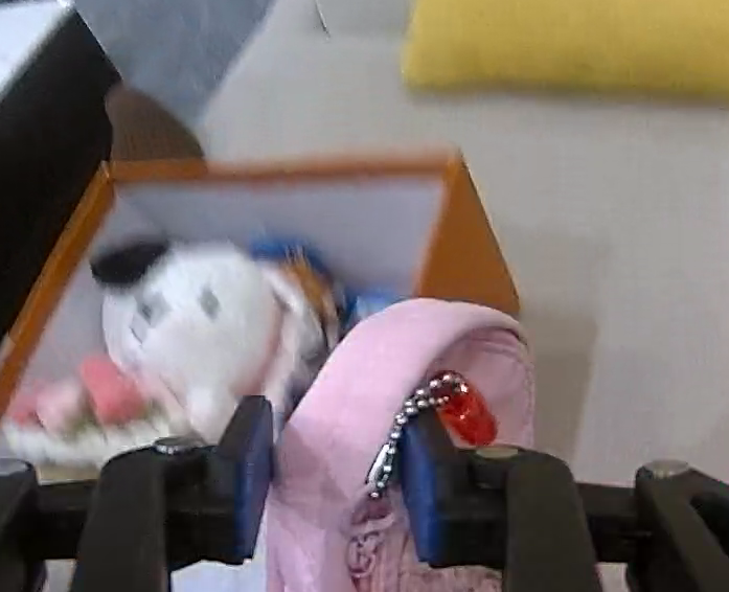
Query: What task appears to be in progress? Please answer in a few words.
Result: Moving a pink fabric bag at a box
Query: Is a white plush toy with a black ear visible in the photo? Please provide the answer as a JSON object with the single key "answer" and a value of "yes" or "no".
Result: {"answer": "yes"}
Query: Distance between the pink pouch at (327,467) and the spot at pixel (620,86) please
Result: 41 cm.
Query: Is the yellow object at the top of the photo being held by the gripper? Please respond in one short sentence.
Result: No, the gripper is not holding the yellow object.
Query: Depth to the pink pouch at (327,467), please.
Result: 13 cm.
